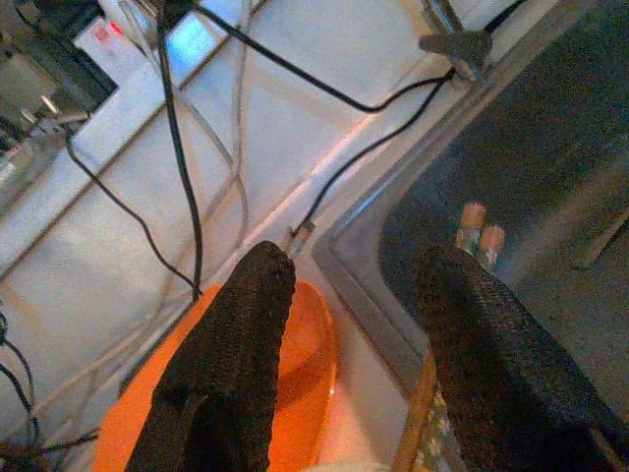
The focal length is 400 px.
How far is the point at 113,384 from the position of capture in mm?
479

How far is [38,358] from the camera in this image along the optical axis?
460 millimetres

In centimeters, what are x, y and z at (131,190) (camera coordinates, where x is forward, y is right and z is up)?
(41.3, -19.2, 5.1)

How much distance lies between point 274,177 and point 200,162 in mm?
84

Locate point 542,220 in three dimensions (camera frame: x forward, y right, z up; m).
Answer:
(0.439, 0.251, 0.020)

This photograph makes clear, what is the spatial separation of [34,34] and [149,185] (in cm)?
18.7

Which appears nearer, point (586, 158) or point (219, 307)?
point (219, 307)

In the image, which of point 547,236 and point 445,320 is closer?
point 445,320

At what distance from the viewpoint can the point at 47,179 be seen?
14.95 inches

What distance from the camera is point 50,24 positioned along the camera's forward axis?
0.40 metres

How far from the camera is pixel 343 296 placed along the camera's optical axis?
341mm

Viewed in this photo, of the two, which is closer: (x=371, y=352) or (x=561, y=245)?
(x=371, y=352)

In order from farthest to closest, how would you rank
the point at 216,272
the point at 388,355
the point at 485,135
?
the point at 216,272
the point at 485,135
the point at 388,355

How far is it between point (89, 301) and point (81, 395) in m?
0.13

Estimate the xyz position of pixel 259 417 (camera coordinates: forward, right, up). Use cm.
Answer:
(7.1, -1.0, -3.2)

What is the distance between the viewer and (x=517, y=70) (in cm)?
38.8

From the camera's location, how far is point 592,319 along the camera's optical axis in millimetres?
365

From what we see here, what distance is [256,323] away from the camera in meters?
0.07

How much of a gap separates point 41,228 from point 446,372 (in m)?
0.44

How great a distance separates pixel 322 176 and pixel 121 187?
0.22m

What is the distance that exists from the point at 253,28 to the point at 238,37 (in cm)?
9.1

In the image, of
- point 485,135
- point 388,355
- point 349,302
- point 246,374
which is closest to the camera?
point 246,374

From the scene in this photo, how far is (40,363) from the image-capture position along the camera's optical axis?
46.3 centimetres
